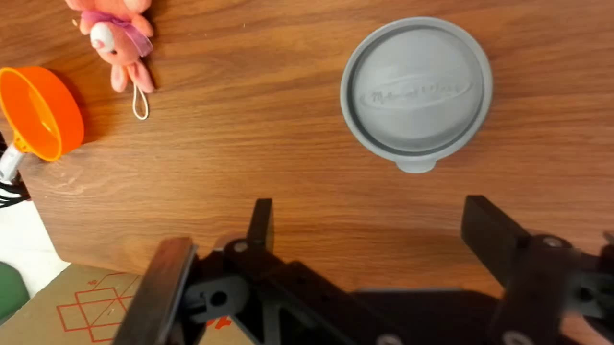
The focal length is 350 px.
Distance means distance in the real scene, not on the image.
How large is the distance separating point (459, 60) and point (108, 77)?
11.38 inches

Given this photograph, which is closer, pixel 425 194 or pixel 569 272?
pixel 569 272

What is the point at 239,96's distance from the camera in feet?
0.883

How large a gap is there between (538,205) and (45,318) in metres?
0.523

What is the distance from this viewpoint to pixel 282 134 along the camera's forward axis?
268 millimetres

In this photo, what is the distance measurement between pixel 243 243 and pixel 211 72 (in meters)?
0.193

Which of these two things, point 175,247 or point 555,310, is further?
point 175,247

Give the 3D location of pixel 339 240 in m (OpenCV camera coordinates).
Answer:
(0.025, 0.054, 0.286)

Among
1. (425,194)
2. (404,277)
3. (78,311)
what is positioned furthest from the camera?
(78,311)

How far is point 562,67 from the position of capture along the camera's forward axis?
18.5 cm

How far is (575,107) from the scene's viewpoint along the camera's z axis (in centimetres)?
18.9

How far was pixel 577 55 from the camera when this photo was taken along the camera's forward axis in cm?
18.1

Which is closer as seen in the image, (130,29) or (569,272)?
(569,272)

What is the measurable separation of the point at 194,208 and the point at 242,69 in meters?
0.149

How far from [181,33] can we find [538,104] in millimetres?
245

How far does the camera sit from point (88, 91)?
1.083 feet

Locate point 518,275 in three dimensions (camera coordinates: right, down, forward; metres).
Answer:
(0.053, 0.026, 0.089)

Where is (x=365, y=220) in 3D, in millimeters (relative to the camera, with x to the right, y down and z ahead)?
(43, 35, 268)

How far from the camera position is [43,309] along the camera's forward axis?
1.424ft

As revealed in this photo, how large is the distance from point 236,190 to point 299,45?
136 millimetres

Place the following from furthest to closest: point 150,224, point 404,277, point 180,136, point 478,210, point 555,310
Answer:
point 150,224
point 180,136
point 404,277
point 478,210
point 555,310

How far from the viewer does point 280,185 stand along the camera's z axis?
287 millimetres

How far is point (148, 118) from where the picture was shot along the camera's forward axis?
31.4 cm
